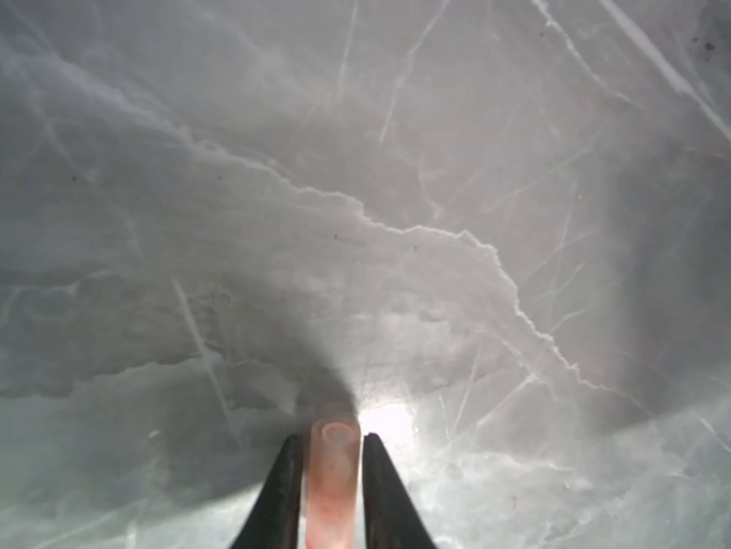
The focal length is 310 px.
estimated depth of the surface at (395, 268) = 0.100 m
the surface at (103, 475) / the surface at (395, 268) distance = 0.101 m
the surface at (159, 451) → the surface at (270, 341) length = 0.043 m
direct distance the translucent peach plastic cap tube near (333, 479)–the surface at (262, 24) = 0.119 m
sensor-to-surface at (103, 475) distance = 0.077 m
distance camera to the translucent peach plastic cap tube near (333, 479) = 0.088 m
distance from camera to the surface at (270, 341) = 0.089 m
